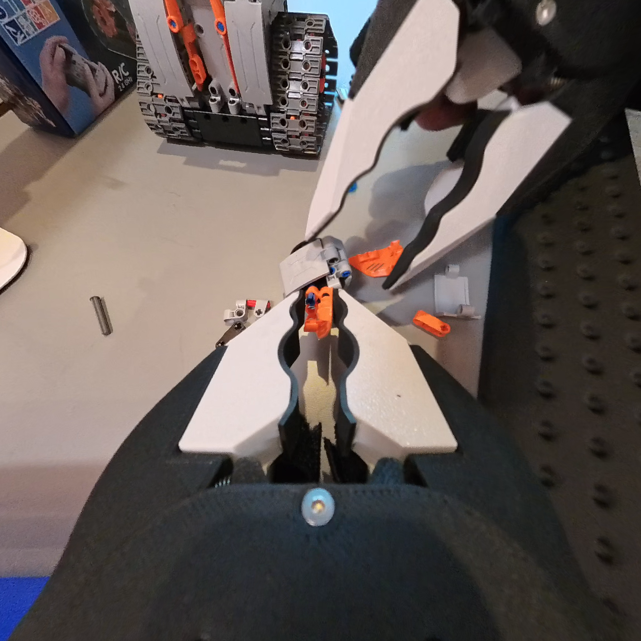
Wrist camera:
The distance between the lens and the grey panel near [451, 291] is 0.193 m.
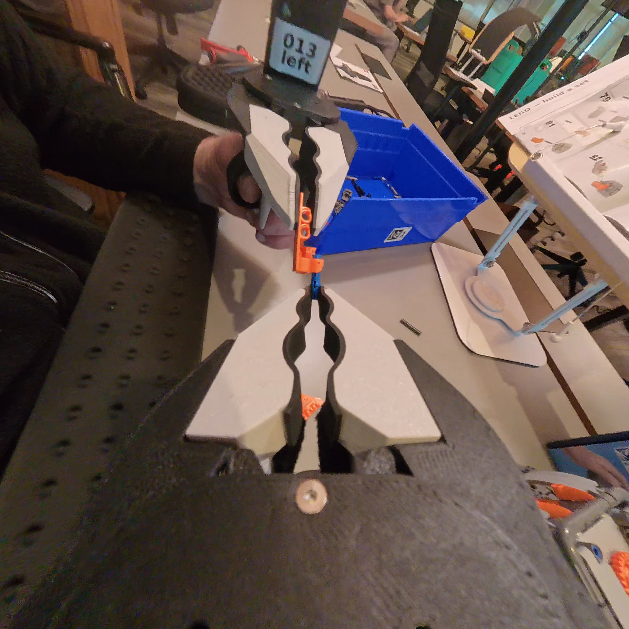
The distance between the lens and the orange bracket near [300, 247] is 0.135 m.
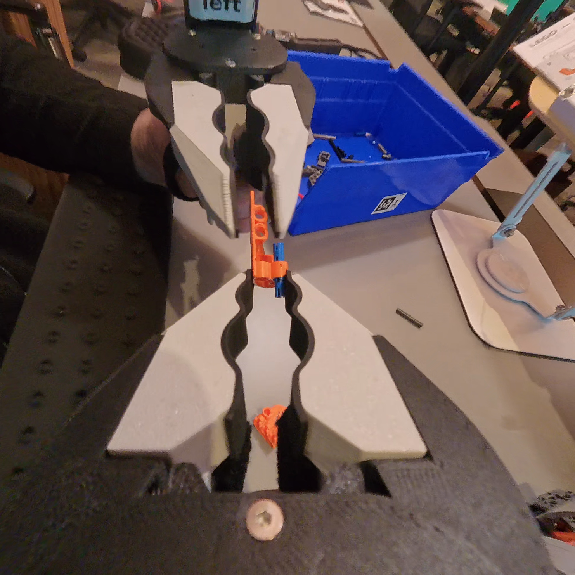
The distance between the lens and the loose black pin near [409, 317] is 0.346 m.
